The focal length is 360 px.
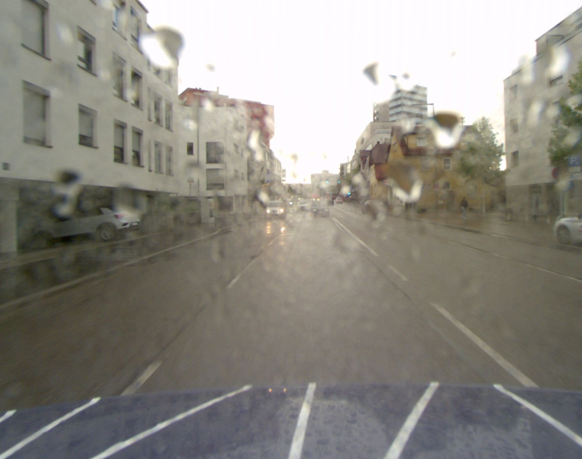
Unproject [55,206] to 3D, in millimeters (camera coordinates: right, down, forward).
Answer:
(-11313, -1174, 18203)

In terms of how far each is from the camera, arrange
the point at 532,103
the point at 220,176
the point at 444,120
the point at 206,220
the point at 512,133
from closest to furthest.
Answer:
the point at 206,220 < the point at 532,103 < the point at 512,133 < the point at 220,176 < the point at 444,120

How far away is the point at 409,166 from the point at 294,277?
3682 centimetres

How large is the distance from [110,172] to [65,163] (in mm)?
2593

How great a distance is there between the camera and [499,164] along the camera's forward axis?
91.0 feet

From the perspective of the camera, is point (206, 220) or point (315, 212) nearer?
point (206, 220)

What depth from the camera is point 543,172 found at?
27.5 metres

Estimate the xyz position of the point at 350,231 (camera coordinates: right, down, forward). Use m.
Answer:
(2.96, 0.07, 17.62)

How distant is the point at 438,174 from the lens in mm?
40728

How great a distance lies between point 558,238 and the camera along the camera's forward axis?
11766 millimetres

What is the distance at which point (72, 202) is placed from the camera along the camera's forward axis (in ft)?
62.4

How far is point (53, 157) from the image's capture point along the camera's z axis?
12033 mm

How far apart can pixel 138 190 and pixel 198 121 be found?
22573 millimetres

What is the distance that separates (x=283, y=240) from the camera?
1477cm

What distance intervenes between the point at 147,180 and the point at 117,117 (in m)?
3.69

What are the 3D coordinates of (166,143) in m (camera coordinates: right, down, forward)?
(-7.46, -5.22, 22.03)

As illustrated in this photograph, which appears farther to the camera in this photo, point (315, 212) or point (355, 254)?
point (315, 212)

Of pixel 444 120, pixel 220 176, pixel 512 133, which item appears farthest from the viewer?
pixel 444 120

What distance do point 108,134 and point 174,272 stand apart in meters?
8.92

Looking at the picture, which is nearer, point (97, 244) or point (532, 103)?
point (97, 244)

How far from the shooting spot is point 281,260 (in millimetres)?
10122

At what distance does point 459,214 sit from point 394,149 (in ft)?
52.8

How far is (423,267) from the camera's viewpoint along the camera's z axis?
860 cm
